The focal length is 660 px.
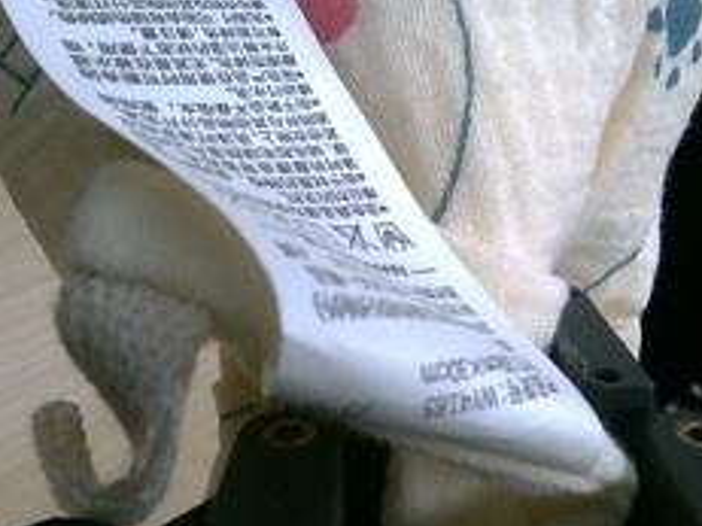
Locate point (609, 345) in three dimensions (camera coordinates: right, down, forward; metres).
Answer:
(0.035, 0.011, 0.087)

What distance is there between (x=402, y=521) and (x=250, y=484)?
0.79 inches

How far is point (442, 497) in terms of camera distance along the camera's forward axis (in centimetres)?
7.4

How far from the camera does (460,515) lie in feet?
0.242

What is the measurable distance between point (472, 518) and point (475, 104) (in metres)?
0.053

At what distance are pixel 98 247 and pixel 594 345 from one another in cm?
6.6

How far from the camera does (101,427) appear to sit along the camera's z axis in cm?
27.1

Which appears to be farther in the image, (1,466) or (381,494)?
(1,466)

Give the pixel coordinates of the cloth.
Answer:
[542,153]

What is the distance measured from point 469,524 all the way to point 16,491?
0.215 metres

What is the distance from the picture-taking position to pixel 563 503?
0.234 feet

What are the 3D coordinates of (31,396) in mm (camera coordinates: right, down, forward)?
(-122, 52, 260)

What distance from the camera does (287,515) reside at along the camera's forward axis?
61 mm

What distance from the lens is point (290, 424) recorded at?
76mm

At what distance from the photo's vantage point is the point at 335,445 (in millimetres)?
71

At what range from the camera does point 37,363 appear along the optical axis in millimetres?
269

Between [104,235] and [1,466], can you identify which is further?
[1,466]
